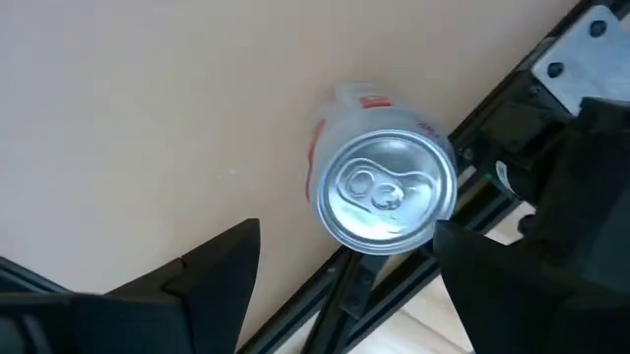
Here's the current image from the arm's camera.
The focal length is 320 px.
Query: Quick one: lateral offset from the jaws to the can at [381, 180] (cm)?
Result: Right: 1.4 cm
Query: how much further does the gripper need to advance to be level with the can at [381, 180]
(in cm)
Result: 1.6 cm
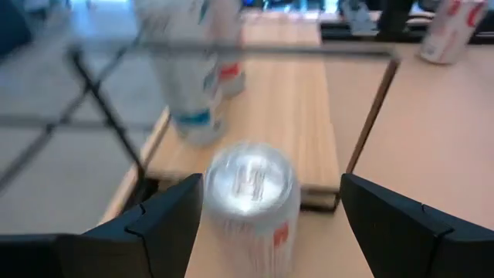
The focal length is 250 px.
Query: Quick one: lateral offset from the jaws to the slim can at [175, 19] (cm)?
Result: Left: 6.8 cm
Query: how much further does the gripper need to advance to be level with the slim can at [175, 19]
(in cm)
Result: 11.8 cm
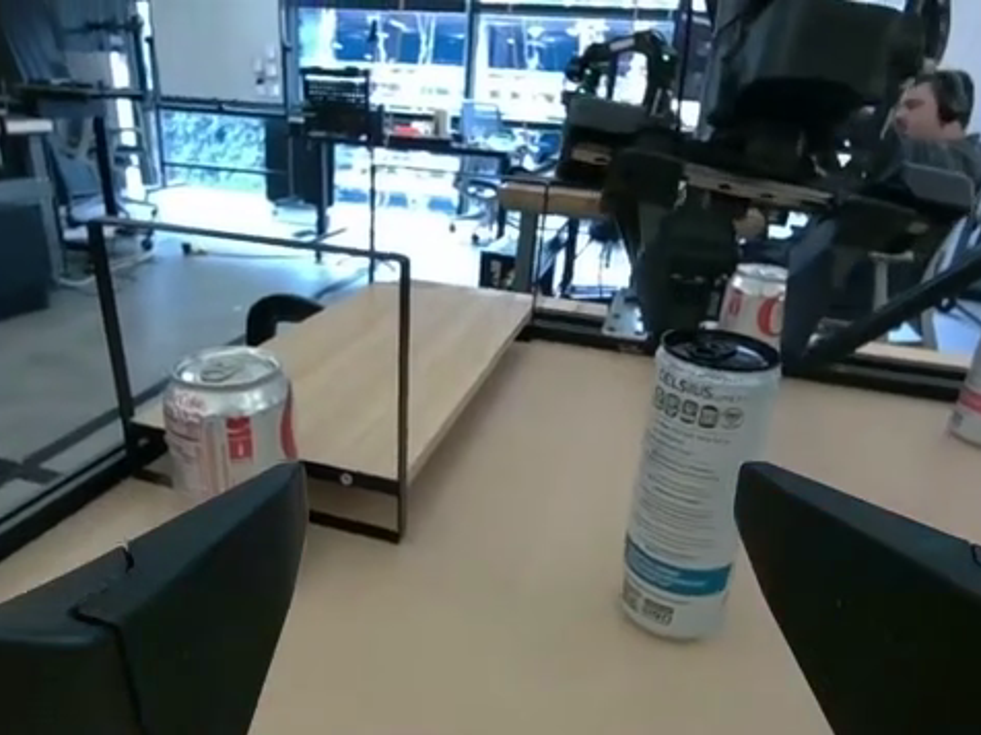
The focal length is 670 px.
Query: Quick one: lateral offset from the jaws to the red-and-white can at [229, 414] (cm)?
Result: Left: 13.3 cm
Query: how much further does the gripper need to advance to be level with the red-and-white can at [229, 414]
(in cm)
Result: 22.6 cm
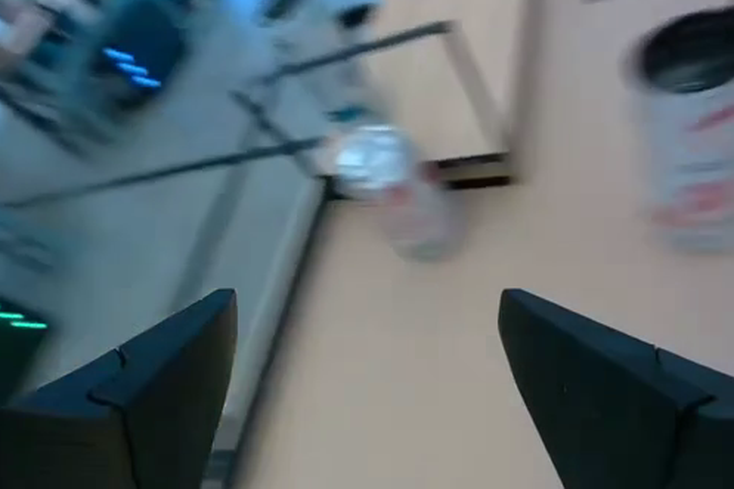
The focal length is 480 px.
Query: Quick one: lateral offset from the jaws to the can at [699, 70] (cm)?
Result: Right: 19.4 cm
Query: how much further does the gripper need to advance to be level with the can at [699, 70]
(in cm)
Result: 17.6 cm
